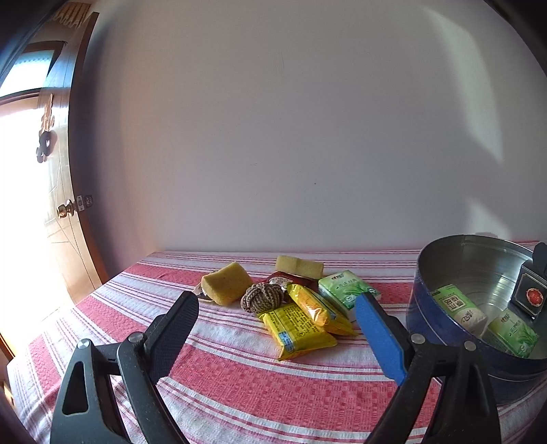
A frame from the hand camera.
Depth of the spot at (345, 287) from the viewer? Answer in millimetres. 234 millimetres
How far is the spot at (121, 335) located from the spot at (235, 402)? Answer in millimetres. 192 millimetres
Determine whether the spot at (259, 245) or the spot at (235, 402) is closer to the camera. the spot at (235, 402)
